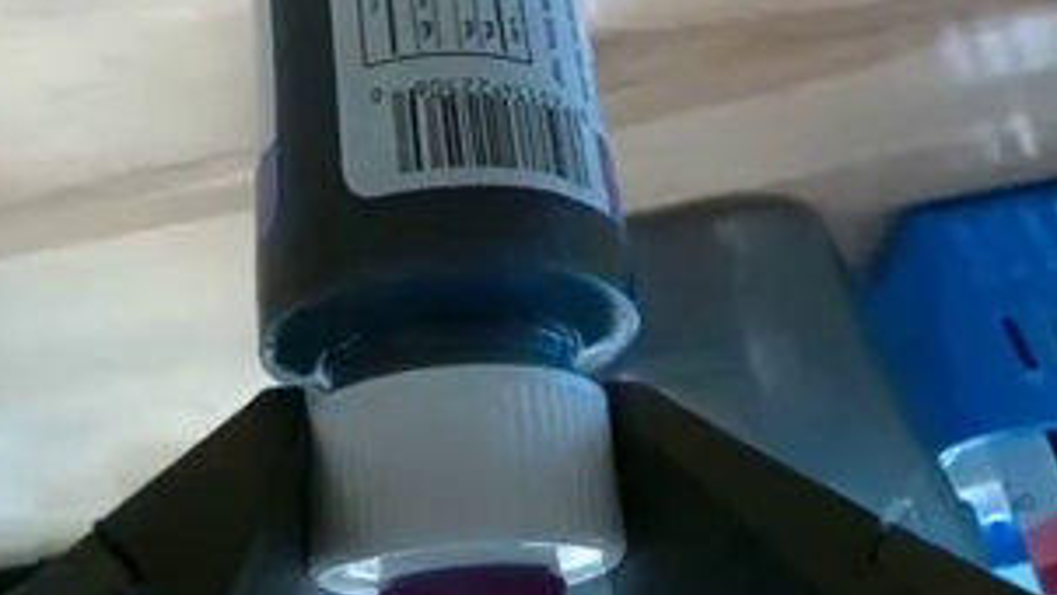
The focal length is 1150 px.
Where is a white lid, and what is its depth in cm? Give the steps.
Location: (463, 453)
Opposite edges: (320, 488), (610, 465)
Apparent size = √((610 − 320)² + (488 − 465)²) = 291 px
Physical size ≈ 2.4 cm
Depth = focal length × physical size ÷ apparent size = 1150 × 2.4 ÷ 291 = 9.5 cm
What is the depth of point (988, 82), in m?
0.216
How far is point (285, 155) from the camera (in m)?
0.104
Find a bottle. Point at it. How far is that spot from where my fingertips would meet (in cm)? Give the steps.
Where the fingertips would meet: pixel (479, 448), depth ≈ 10.9 cm
Bottle: pixel (449, 313), depth ≈ 9.7 cm
Forward = object depth − fingertip depth = 9.7 − 10.9 = -1.2 cm
Right of the fingertips ≈ -0.4 cm
Down from the fingertips ≈ -1.3 cm
Distance = √(forward² + right² + down²) = √((-1.2)² + (-0.4)² + (-1.3)²) = 1.8 cm
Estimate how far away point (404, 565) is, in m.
0.091
